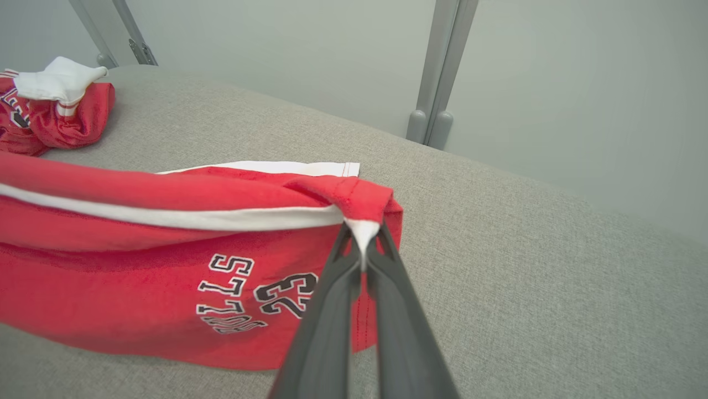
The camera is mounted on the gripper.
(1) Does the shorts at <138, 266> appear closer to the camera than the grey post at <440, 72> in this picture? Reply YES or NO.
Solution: YES.
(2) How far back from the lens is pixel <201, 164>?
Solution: 0.307 meters.
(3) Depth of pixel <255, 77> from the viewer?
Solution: 0.764 meters.
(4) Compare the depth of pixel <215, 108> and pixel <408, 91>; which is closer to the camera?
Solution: Pixel <215, 108>.
